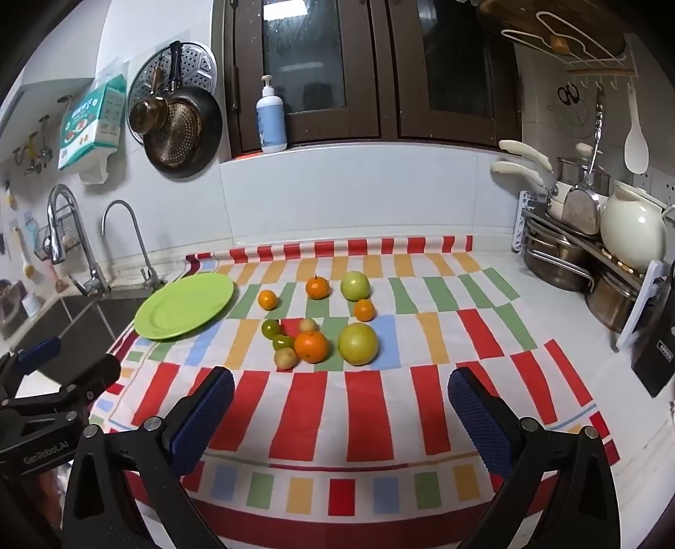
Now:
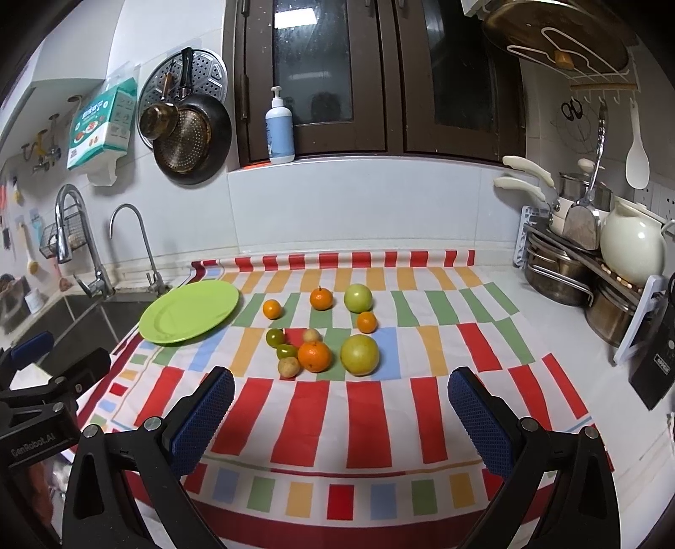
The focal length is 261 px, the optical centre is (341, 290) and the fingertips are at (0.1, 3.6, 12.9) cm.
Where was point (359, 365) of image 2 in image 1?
[357, 354]
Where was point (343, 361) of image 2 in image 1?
[341, 351]
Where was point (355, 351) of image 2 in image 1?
[353, 340]
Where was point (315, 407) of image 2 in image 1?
[313, 399]
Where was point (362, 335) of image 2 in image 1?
[360, 324]
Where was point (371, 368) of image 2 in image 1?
[370, 357]
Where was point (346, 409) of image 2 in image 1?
[345, 400]
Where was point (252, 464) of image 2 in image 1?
[251, 460]
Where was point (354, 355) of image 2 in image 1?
[352, 344]
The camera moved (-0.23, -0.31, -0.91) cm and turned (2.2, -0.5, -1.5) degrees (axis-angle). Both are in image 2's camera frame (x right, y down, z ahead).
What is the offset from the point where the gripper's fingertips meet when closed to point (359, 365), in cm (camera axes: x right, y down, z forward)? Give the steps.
Same point in image 1: (357, 354)
Lens distortion: small
Corrected for the turn = (357, 354) rotated by (-2.2, 0.5, 1.5) degrees = (358, 365)
Parallax in x = 358 - 359 = -1 px, too small to triangulate
Estimated depth ≈ 29.9 cm
Right of the camera ≈ 2.1 cm
Down from the camera ≈ 8.8 cm
Offset = (right, down, depth) - fingertips = (2.1, 8.8, 29.9) - (0.1, 3.6, 12.9) = (2.0, 5.2, 17.0) cm
Between the fingers? no
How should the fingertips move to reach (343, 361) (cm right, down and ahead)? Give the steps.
Same point in image 1: (341, 351)
Lens distortion: small
Corrected for the turn = (341, 351) rotated by (-2.2, 0.5, 1.5) degrees = (342, 362)
Parallax in x = 342 - 343 = -1 px, too small to triangulate
Estimated depth ≈ 31.0 cm
Right of the camera ≈ 0.2 cm
Down from the camera ≈ 8.6 cm
Offset = (right, down, depth) - fingertips = (0.2, 8.6, 31.0) - (0.1, 3.6, 12.9) = (0.1, 5.0, 18.1) cm
Between the fingers? no
